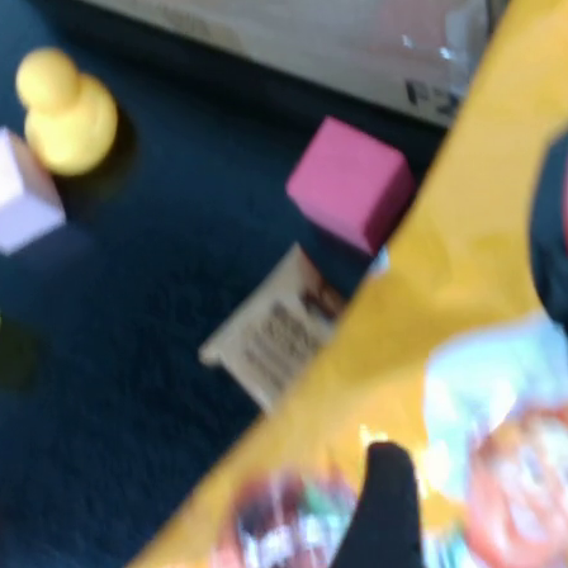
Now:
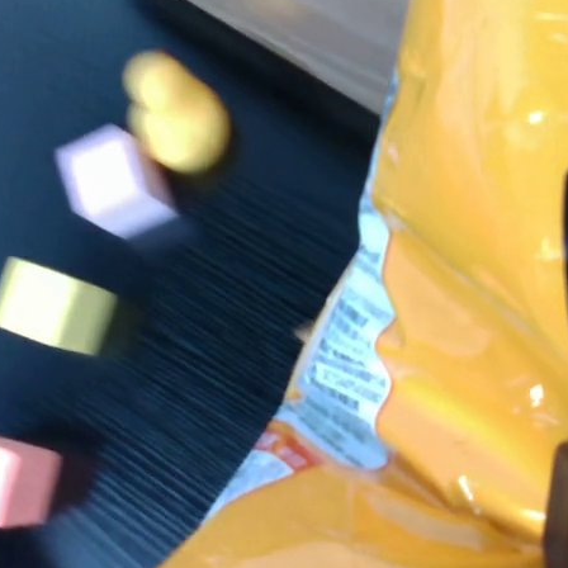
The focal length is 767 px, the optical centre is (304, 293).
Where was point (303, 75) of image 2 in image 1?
[196, 62]
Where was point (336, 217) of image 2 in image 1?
[241, 208]
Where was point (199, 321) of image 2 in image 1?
[97, 334]
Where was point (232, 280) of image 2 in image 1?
[131, 286]
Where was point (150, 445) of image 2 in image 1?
[47, 479]
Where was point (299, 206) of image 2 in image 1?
[200, 199]
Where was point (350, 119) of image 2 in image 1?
[249, 103]
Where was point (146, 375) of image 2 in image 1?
[40, 401]
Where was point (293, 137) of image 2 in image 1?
[189, 127]
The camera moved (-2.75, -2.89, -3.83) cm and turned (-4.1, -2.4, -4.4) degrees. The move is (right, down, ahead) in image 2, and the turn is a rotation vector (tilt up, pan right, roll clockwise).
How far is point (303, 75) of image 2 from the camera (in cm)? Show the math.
Same point in image 1: (196, 62)
Lens distortion: small
Without the rotation = (196, 62) rotated by (4.1, 2.4, 4.4) degrees = (247, -5)
Shift in y = -5 - 75 = -80 px
Pixels from centre = -5 - 293 = -298 px
Depth = (focal length * move down - pixels from centre * move ahead) / shift = (767 * (-2.89) - (-298) * (-3.83)) / (-80) = (-2216.63 - 1141.34) / (-80) = -3357.97 / (-80) = 42.0 cm
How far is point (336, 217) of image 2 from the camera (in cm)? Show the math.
Same point in image 1: (241, 208)
Lens distortion: small
Without the rotation = (241, 208) rotated by (4.1, 2.4, 4.4) degrees = (282, 149)
Shift in y = 149 - 217 = -68 px
Pixels from centre = 149 - 293 = -144 px
Depth = (focal length * move down - pixels from centre * move ahead) / shift = (767 * (-2.89) - (-144) * (-3.83)) / (-68) = (-2216.63 - 551.52) / (-68) = -2768.15 / (-68) = 40.7 cm
